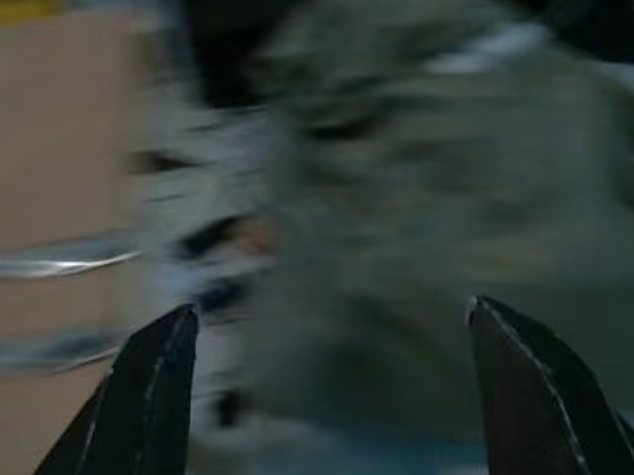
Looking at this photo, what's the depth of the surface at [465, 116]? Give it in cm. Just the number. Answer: 77.9
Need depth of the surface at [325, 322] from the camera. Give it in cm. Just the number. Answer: 80.5
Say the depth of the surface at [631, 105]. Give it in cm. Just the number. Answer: 85.8
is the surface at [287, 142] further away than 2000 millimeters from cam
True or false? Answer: False.
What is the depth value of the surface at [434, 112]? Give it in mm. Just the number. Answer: 791
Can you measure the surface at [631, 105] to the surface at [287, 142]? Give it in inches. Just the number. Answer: 15.7
